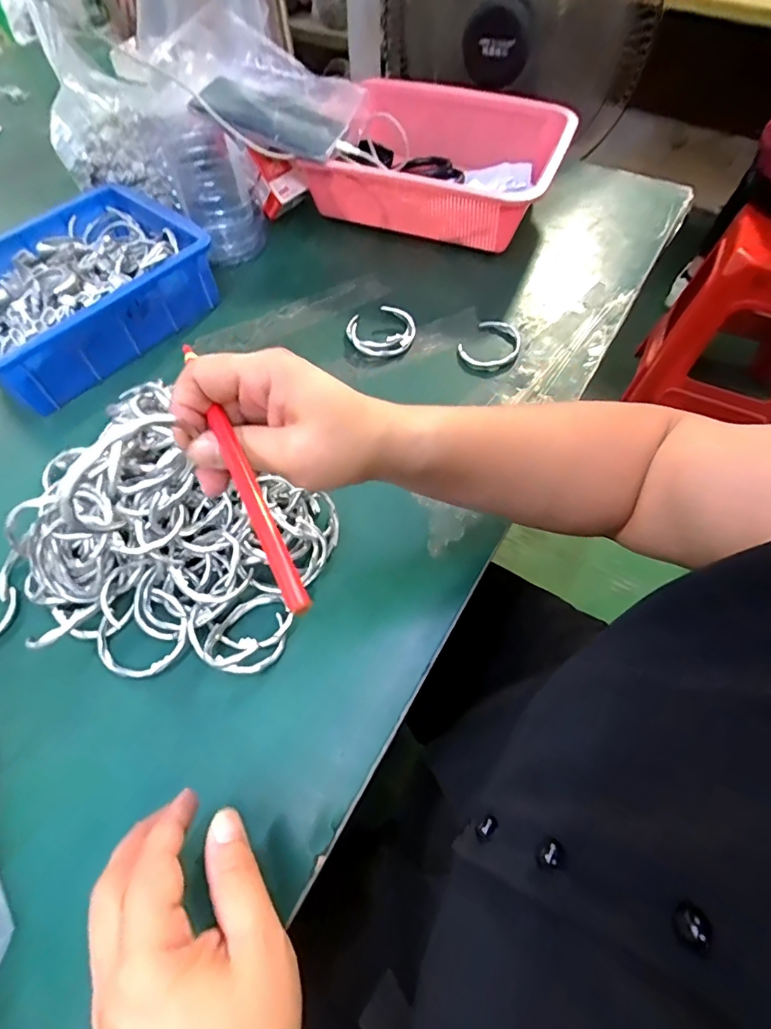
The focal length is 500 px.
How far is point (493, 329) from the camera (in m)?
0.494
